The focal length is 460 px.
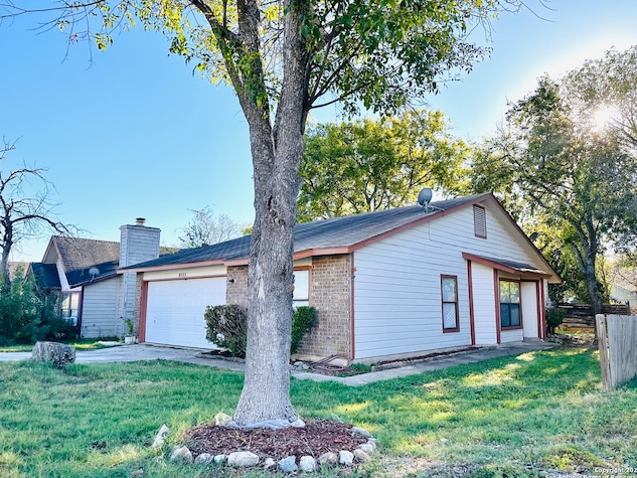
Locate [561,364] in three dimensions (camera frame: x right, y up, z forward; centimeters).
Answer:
(555, -288, 1044)

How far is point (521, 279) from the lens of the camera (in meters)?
16.3

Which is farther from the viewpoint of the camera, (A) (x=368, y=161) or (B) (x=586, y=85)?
(A) (x=368, y=161)

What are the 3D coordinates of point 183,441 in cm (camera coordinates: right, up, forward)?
(-129, -194, 438)

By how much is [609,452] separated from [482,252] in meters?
11.8

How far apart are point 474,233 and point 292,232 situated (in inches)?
440

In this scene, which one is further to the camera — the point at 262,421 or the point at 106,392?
the point at 106,392

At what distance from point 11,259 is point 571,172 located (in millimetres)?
22351

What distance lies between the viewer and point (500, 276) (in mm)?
14924

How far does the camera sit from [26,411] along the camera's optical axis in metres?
5.80

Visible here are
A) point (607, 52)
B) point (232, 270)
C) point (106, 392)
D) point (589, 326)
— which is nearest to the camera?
point (106, 392)

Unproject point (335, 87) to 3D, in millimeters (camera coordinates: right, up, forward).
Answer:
(251, 2230, 6709)

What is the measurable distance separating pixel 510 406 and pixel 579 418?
4.37ft

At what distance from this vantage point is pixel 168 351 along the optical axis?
44.7 ft

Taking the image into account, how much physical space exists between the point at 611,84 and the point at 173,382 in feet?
55.1

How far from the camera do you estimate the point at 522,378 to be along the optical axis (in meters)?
8.77

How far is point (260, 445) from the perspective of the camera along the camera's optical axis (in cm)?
422

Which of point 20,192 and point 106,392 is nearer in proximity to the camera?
point 106,392

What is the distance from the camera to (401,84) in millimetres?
6901

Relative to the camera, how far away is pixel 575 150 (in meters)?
16.6

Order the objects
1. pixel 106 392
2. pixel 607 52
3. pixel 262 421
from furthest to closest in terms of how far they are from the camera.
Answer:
pixel 607 52 > pixel 106 392 > pixel 262 421

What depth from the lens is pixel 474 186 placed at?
1989 centimetres

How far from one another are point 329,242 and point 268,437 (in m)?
6.79
